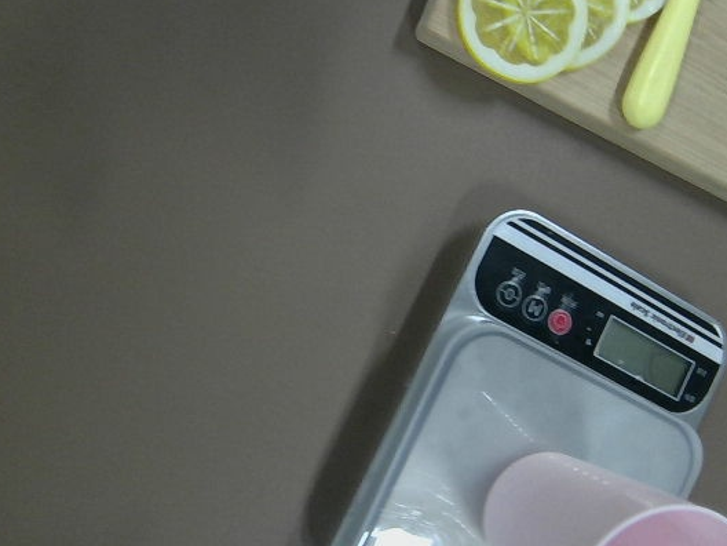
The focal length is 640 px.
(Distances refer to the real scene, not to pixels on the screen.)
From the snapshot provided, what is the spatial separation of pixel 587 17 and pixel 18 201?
0.259 m

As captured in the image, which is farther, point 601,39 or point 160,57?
point 601,39

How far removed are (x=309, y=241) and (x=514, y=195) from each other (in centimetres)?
10.4

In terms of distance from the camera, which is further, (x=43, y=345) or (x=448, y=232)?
(x=448, y=232)

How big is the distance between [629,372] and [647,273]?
0.056m

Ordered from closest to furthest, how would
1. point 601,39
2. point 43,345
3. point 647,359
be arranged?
point 43,345, point 601,39, point 647,359

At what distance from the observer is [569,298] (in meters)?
0.304

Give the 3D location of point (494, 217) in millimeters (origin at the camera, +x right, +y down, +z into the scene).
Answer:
(64, -27, 314)

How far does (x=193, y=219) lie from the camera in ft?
0.918

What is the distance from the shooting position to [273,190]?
287 mm

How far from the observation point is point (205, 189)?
0.919 feet

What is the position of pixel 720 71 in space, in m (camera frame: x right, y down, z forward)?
(0.174, -0.098, 0.318)

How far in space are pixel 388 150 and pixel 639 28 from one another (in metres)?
0.130

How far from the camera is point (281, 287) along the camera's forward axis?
0.292 meters

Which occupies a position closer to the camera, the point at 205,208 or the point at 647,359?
the point at 205,208

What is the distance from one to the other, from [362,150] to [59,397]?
173 millimetres

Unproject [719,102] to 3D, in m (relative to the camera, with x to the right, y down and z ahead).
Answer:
(0.174, -0.083, 0.320)

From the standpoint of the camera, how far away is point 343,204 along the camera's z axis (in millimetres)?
295

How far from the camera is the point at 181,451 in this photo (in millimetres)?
287

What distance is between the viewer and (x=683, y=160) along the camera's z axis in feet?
1.045

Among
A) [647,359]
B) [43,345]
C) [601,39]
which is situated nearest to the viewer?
[43,345]

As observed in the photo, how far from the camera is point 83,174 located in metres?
0.267

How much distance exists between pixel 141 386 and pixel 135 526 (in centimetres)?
6.4
